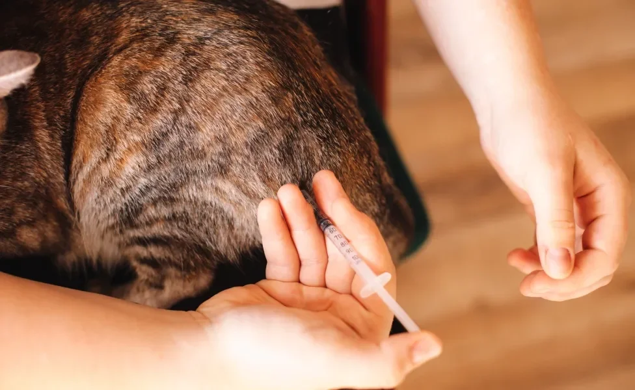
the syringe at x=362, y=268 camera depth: 47 cm
